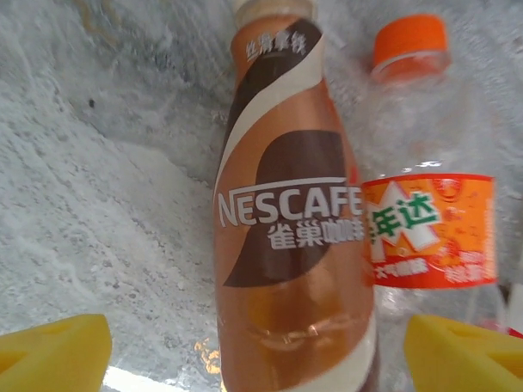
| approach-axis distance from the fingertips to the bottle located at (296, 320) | 7 millimeters |
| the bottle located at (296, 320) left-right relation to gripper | right |
